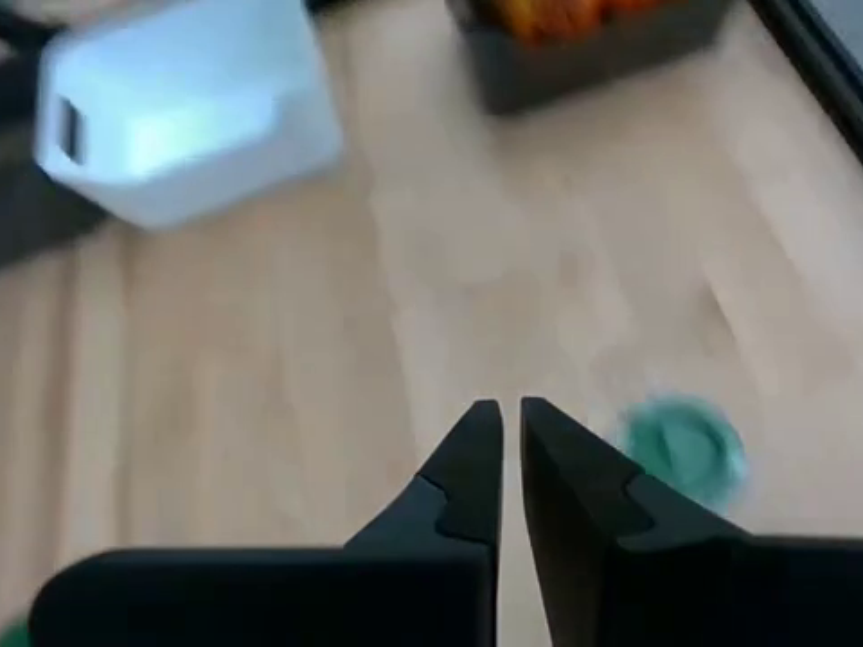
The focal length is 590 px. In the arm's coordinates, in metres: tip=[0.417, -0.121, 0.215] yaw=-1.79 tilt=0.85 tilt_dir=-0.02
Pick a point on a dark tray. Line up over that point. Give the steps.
Dark tray: pixel (590, 51)
Going straight down, the gripper lands at: (557, 552)
Error right in the picture ≈ 0.047 m
Error up in the picture ≈ 0.294 m
Picture right, in the arm's axes = (cos(yaw), sin(yaw)) = (cos(-1.79), sin(-1.79)) = (-0.217, -0.976)
Picture up, in the arm's axes = (-sin(yaw), cos(yaw)) = (0.976, -0.217)
Move = error right · picture right + error up · picture up = 0.047 · (-0.217, -0.976) + 0.294 · (0.976, -0.217) = (0.277, -0.110) m
Goal = tip + move = (0.417, -0.121) + (0.277, -0.110) = (0.694, -0.231) m
Length of the move = √(0.277² + (-0.110)²) = 0.298 m
Already lined up (within 0.02 m)? 0.298 ≥ 0.02, so no
